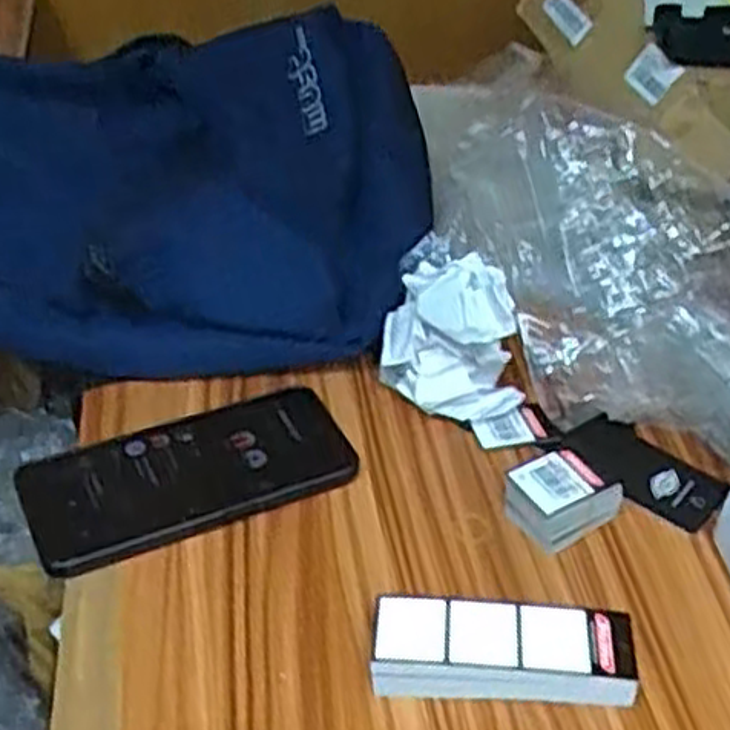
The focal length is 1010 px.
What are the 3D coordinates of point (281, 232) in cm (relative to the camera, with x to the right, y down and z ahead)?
(-5.3, -8.4, 65.2)

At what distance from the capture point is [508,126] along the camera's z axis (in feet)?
1.989

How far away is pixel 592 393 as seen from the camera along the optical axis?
54.3 cm

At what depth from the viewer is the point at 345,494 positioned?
558mm

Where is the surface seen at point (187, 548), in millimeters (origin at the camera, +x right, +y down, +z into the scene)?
(-90, 94, 521)

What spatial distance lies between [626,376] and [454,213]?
0.165 m

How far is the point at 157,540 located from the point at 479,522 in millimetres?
171

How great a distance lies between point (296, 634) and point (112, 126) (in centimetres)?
48.3

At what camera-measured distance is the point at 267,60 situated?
0.760 metres

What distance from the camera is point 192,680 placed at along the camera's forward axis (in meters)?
0.465

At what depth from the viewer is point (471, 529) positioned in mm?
546

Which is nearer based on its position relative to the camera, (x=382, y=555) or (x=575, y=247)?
(x=382, y=555)

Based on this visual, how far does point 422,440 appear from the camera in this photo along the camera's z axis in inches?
23.45

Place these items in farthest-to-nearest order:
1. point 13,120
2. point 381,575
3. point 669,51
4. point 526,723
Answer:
point 13,120 > point 669,51 > point 381,575 > point 526,723

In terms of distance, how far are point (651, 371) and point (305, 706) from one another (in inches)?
9.45

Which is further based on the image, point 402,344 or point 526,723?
point 402,344

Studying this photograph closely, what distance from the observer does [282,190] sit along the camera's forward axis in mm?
654

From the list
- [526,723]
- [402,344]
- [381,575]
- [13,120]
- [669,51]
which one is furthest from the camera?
[13,120]

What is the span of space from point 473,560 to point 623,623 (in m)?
0.098

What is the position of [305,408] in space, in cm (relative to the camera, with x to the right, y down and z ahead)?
(-3.4, 2.6, 59.1)

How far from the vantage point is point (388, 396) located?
63.2cm

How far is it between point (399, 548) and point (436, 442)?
0.086 metres

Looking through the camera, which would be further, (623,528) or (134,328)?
(134,328)
